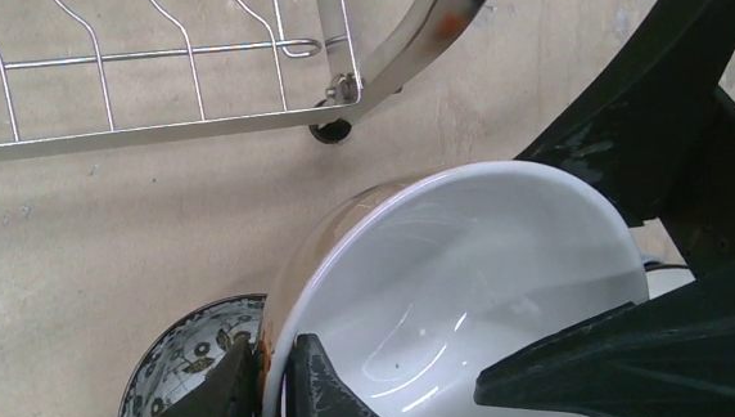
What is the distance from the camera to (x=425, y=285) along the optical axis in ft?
0.55

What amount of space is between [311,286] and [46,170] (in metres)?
0.20

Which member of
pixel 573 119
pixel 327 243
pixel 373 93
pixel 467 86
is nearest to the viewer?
pixel 327 243

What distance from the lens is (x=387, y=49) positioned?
8.22 inches

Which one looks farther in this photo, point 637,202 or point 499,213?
point 637,202

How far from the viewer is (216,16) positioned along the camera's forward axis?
29.1 cm

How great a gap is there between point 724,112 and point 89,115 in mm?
259

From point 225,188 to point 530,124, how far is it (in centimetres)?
19.1

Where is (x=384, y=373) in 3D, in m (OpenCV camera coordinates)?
(0.005, 0.052, 0.172)

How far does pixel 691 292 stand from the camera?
129mm

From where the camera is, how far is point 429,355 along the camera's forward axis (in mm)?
175

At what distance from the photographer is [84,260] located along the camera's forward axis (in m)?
0.26

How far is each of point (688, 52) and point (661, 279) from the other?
0.12 metres

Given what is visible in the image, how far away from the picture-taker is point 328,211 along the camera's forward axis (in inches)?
11.99

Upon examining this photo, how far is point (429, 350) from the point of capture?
175mm

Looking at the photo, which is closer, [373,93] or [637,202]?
[637,202]

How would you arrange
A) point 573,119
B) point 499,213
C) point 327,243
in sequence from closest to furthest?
point 327,243, point 499,213, point 573,119

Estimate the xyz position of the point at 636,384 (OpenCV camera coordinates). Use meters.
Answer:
(0.068, 0.045, 0.143)

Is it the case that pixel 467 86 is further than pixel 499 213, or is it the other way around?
pixel 467 86

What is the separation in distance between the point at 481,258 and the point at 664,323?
5.0cm

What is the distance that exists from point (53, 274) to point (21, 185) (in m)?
0.04

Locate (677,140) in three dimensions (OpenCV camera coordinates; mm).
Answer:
(96, -21, 184)

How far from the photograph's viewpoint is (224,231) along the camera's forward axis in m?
0.28
